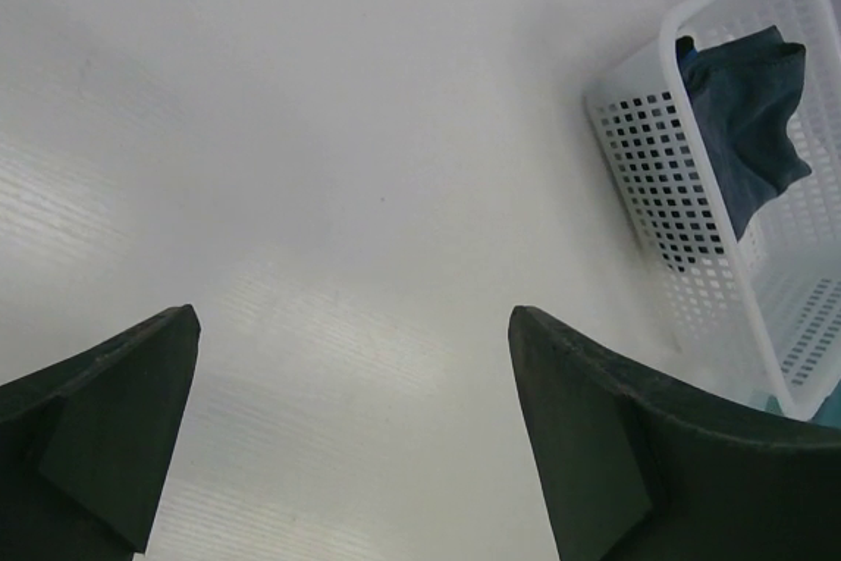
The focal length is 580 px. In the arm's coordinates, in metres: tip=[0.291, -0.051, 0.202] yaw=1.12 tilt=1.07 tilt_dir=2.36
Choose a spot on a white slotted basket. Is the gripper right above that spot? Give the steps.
White slotted basket: pixel (755, 304)
Going straight down, the gripper lands at: (186, 313)
Offset right in the picture ≈ 0.388 m
Offset up in the picture ≈ 0.004 m
Picture right, in the arm's axes = (cos(yaw), sin(yaw)) = (cos(1.12), sin(1.12)) = (0.436, 0.900)
Picture up, in the arm's axes = (-sin(yaw), cos(yaw)) = (-0.900, 0.436)
Move = offset right × picture right + offset up × picture up = 0.388 × (0.436, 0.900) + 0.004 × (-0.900, 0.436) = (0.166, 0.351) m
Target = tip + move = (0.291, -0.051) + (0.166, 0.351) = (0.457, 0.300) m
Length of the move = √(0.166² + 0.351²) = 0.388 m
Lined up (within 0.02 m)? 0.388 ≥ 0.02, so no
